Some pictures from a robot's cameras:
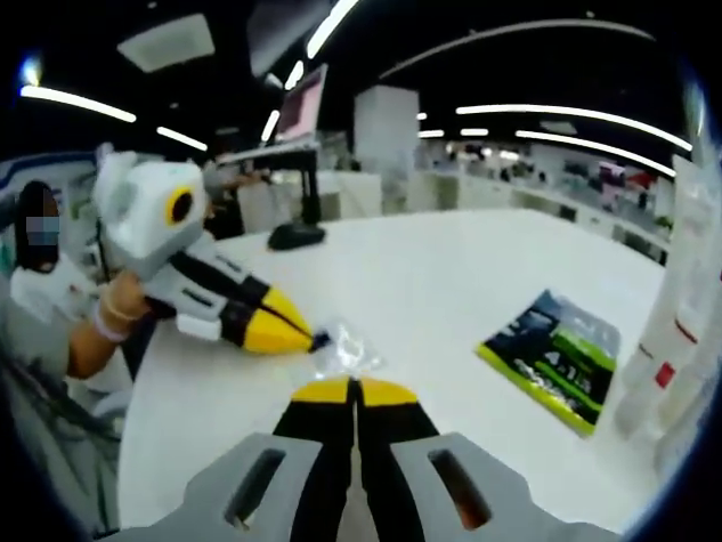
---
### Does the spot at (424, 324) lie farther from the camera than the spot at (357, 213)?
no

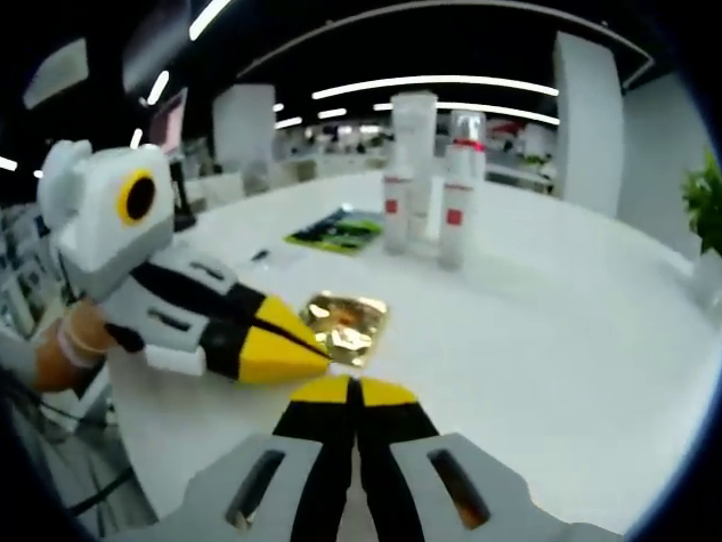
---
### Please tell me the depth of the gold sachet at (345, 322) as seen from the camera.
18.1 cm

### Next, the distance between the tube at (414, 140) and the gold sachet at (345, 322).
22.4 cm

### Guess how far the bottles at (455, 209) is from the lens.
21.1 cm

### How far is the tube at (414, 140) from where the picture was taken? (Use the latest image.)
25.7 cm

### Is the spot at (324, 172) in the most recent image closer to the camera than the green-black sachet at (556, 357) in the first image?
no

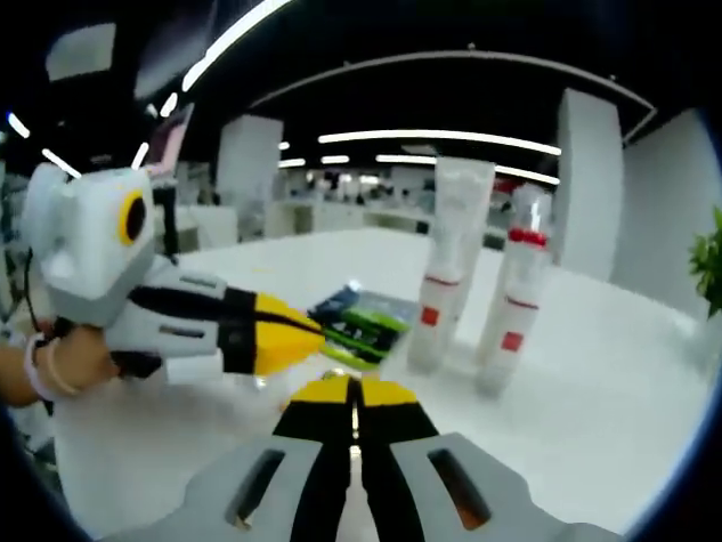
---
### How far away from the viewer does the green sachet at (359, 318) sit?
29.1 cm

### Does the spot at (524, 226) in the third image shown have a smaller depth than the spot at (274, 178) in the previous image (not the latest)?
yes

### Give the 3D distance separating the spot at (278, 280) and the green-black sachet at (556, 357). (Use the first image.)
30.5 cm

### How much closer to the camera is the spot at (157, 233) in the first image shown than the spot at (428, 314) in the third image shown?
7.8 cm

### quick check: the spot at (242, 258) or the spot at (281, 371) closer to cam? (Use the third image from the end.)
the spot at (281, 371)

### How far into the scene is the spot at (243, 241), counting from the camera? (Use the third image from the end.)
42.5 cm

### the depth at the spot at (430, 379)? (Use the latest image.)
19.6 cm

